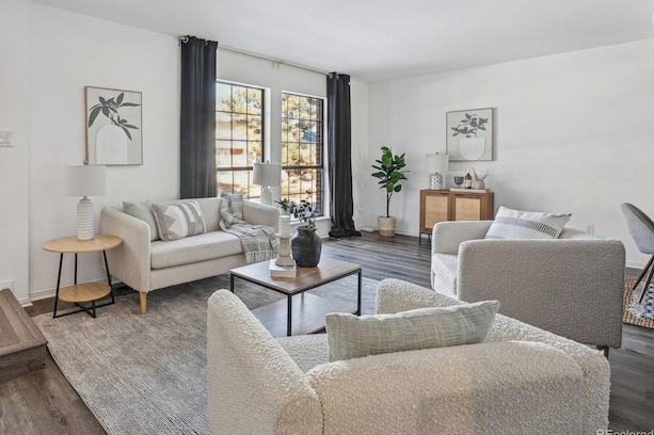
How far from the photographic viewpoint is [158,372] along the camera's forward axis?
2338 mm

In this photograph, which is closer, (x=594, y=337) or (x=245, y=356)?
(x=245, y=356)

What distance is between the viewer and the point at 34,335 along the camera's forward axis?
246 cm

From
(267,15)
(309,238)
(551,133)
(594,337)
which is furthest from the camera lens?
(551,133)

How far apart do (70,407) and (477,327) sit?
1961mm

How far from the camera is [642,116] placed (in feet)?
15.2

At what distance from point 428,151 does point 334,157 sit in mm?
1436

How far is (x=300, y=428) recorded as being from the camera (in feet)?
2.69

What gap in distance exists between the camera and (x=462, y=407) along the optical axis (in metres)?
0.92

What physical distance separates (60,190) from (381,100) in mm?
4857

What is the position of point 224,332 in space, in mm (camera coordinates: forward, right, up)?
(1227, -300, -336)

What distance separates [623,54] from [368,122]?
11.7ft

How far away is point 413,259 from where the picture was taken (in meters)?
5.11

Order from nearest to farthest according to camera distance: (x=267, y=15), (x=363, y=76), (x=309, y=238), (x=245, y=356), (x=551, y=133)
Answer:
(x=245, y=356)
(x=309, y=238)
(x=267, y=15)
(x=551, y=133)
(x=363, y=76)

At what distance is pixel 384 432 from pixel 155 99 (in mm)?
4228

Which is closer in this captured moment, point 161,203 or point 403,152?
point 161,203

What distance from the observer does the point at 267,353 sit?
102cm

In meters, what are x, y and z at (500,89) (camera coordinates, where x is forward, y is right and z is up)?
(5.63, 2.33, 1.72)

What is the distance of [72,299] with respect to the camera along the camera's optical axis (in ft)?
10.5

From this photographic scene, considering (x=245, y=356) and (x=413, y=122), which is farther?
(x=413, y=122)

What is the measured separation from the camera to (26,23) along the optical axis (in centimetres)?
332

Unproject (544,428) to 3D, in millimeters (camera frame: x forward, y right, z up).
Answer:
(992, 513, -496)

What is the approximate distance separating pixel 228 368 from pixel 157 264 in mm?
2380
